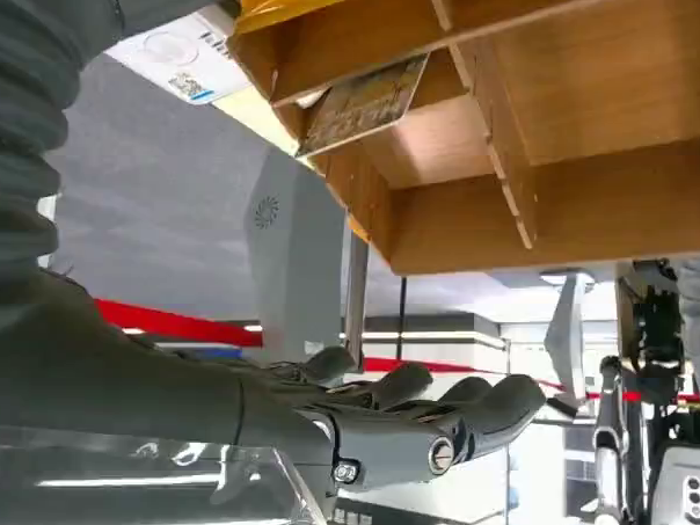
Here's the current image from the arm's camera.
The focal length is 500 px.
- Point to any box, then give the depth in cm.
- 548,210, 27.7 cm
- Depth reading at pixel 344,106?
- Its depth is about 21.4 cm.
